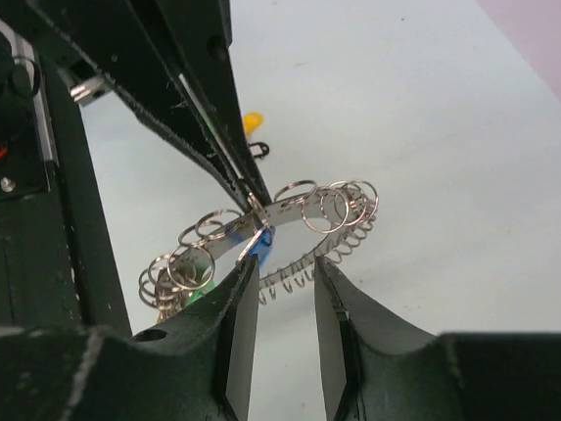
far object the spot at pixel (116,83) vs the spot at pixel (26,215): spot at pixel (26,215)
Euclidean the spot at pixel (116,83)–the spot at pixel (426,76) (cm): 57
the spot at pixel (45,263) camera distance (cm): 40
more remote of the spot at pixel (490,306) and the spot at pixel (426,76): spot at pixel (426,76)
